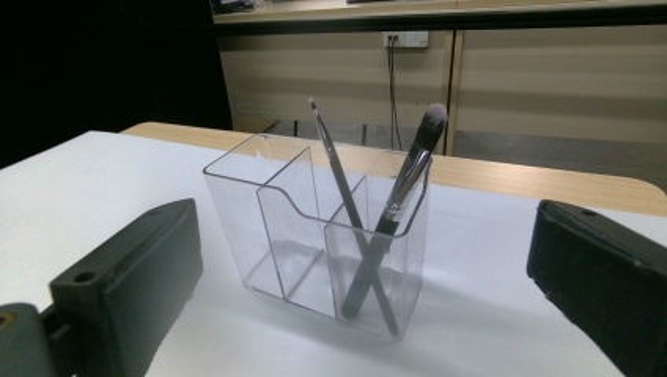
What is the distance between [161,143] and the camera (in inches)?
19.85

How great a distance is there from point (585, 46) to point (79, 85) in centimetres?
179.0

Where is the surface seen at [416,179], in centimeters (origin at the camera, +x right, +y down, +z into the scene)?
(4.7, -0.5, 19.1)

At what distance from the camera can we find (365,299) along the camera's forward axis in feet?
0.662

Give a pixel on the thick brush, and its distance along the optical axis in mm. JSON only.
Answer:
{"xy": [408, 181], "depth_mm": 192}

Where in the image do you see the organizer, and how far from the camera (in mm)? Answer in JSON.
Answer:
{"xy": [299, 236], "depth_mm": 195}

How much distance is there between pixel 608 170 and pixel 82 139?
74.20 inches

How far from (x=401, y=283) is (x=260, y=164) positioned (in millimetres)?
127

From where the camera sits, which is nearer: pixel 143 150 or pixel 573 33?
pixel 143 150

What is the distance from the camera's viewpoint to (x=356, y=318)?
0.715 ft

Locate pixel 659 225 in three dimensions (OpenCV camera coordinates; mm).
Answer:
(266, 30, 275)

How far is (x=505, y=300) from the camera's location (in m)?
0.228

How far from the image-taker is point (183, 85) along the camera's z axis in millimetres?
1374

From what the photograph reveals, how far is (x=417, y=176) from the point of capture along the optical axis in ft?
0.626

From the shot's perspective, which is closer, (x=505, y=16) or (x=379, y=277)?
(x=379, y=277)

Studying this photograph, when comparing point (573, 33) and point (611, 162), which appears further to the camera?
point (611, 162)

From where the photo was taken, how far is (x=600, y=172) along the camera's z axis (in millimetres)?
1502

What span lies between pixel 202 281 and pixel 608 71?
4.714 ft

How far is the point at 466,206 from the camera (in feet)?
1.044
